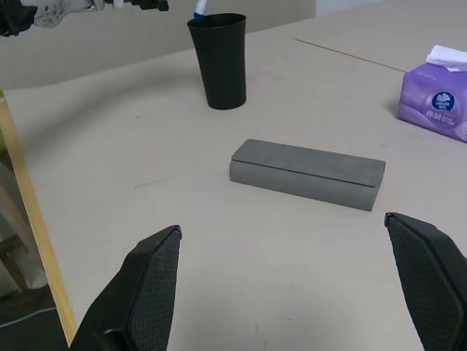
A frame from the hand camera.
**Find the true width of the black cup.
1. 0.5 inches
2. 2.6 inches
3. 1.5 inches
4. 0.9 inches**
2

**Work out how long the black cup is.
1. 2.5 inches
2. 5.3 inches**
2

